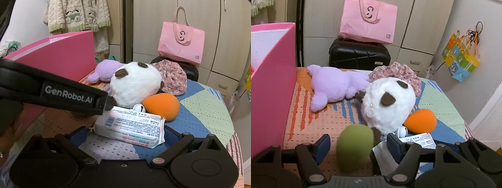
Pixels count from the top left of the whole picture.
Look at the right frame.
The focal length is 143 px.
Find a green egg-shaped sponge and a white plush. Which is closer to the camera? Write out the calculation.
Green egg-shaped sponge: pixel (354, 148), depth ≈ 13.9 cm
White plush: pixel (389, 104), depth ≈ 16.3 cm
Depths: 13.9 < 16.3
Closer: green egg-shaped sponge
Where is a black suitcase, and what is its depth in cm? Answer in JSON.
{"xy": [358, 53], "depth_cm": 73.1}
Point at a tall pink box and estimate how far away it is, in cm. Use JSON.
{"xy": [260, 100], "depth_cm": 9.0}
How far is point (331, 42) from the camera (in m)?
0.872
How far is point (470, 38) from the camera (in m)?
0.585
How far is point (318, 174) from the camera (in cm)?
6.2
